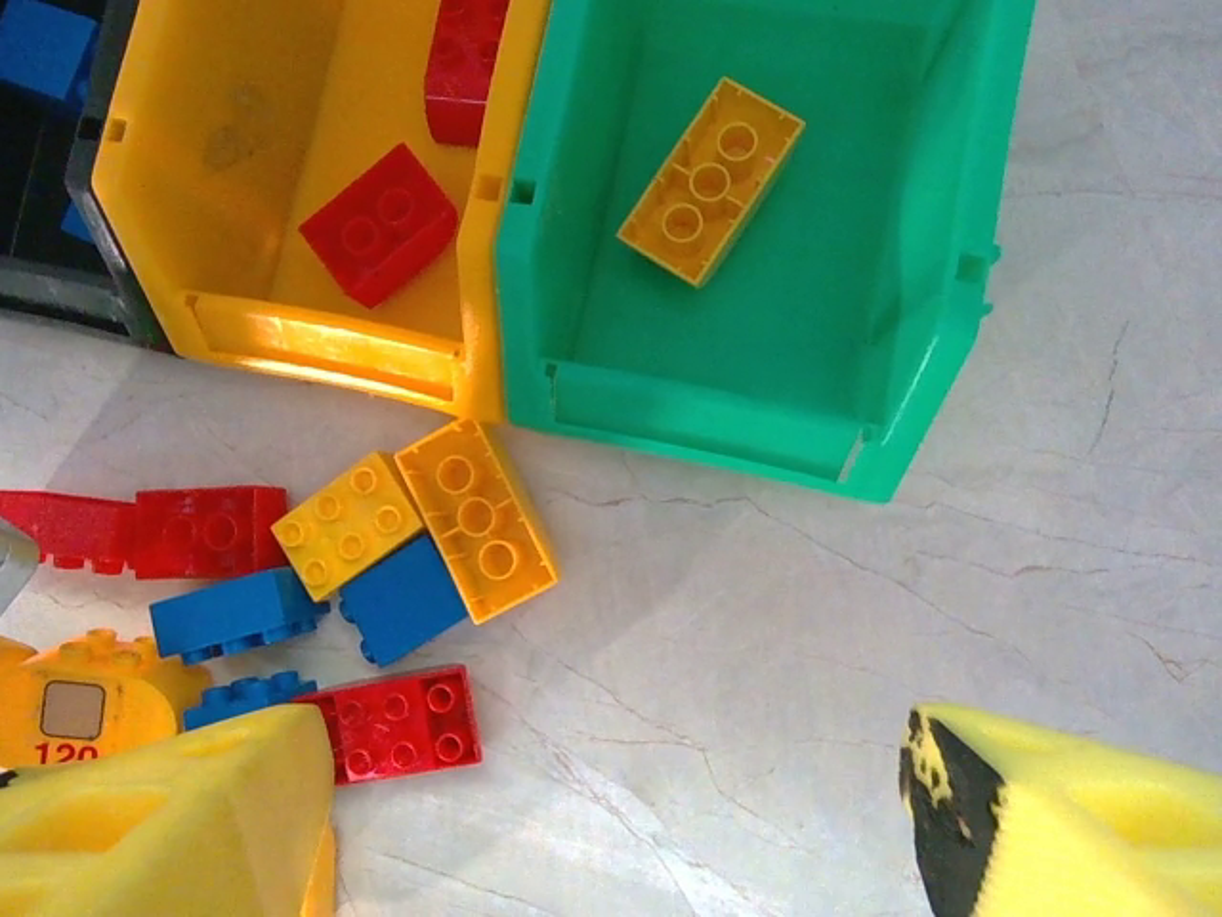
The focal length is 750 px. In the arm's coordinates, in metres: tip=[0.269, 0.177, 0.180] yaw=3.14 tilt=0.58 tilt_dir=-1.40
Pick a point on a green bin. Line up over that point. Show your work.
Green bin: pixel (764, 363)
Going straight down, the gripper lands at: (669, 618)
Offset right in the image ≈ 0.035 m
Offset up in the image ≈ 0.087 m
Image right, in the arm's axes = (cos(yaw), sin(yaw)) = (cos(3.14), sin(3.14)) = (-1.000, 0.002)
Image up, in the arm's axes = (-sin(yaw), cos(yaw)) = (-0.002, -1.000)
Move = offset right · image right + offset up · image up = 0.035 · (-1.000, 0.002) + 0.087 · (-0.002, -1.000) = (-0.035, -0.087) m
New position = tip + move = (0.269, 0.177) + (-0.035, -0.087) = (0.234, 0.090) m
Distance to move = √((-0.035)² + (-0.087)²) = 0.094 m
Already lined up (within 0.02 m)? 0.094 ≥ 0.02, so no
